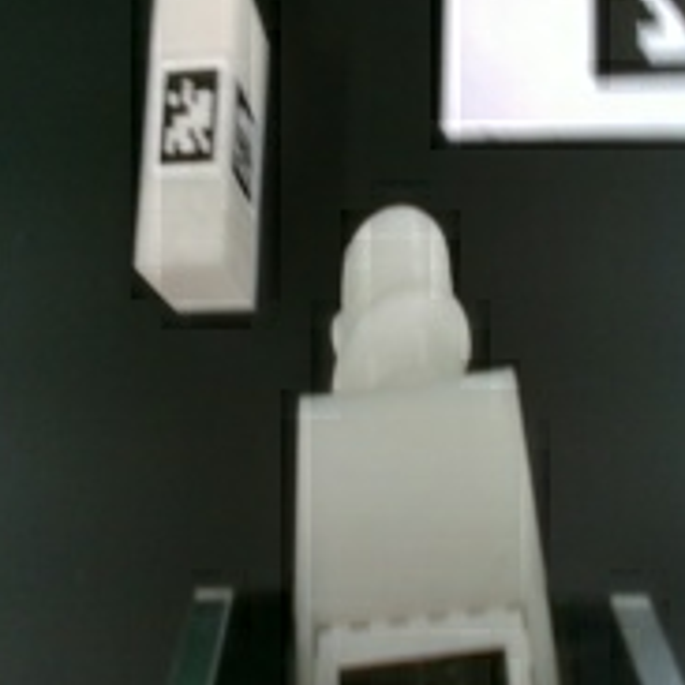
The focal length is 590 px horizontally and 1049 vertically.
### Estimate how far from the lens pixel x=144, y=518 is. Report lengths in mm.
approximately 216 millimetres

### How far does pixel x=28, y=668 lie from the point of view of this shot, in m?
approximately 0.217 metres

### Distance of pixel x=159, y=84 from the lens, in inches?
approximately 8.0 inches

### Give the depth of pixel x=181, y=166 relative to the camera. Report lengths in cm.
approximately 19.7 centimetres

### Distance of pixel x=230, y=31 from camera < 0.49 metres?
yes

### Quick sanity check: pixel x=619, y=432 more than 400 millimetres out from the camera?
no

